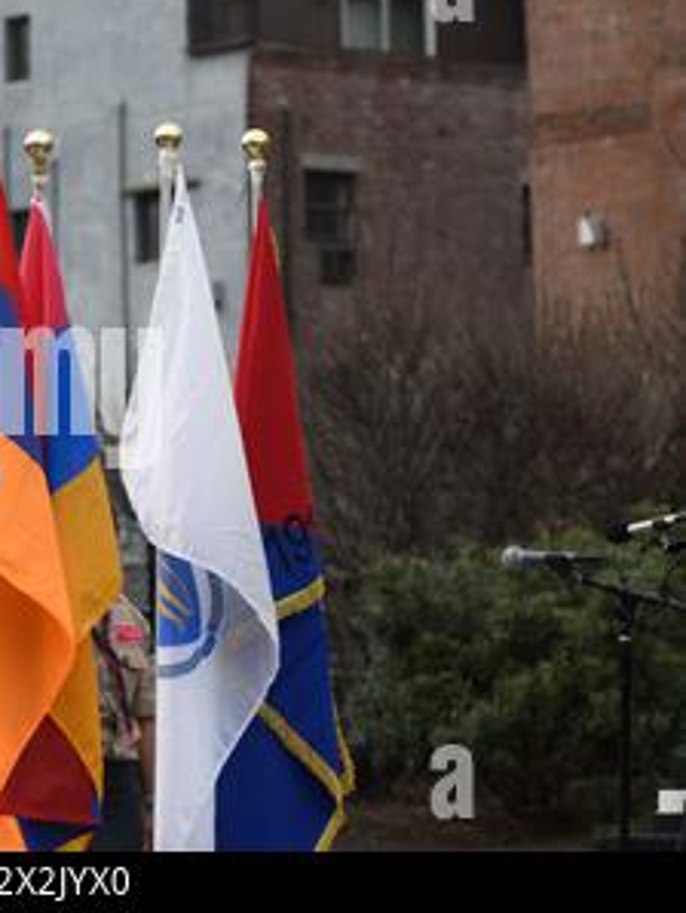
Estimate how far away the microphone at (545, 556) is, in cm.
1166.4
